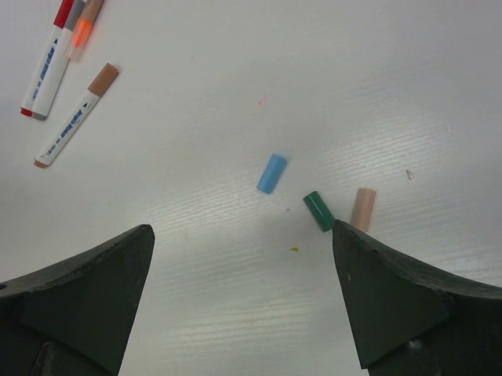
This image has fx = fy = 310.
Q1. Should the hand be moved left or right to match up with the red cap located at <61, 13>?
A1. Left

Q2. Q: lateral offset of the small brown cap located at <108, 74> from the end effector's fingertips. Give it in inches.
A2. Left: 4.9 in

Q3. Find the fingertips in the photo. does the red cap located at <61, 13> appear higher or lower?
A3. Higher

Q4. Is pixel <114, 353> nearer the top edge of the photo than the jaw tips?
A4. No

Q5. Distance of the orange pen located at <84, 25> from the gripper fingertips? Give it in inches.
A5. 10.6 in

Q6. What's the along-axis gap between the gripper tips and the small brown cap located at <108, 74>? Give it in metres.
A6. 0.181 m

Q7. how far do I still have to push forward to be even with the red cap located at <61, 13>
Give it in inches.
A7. 9.3 in

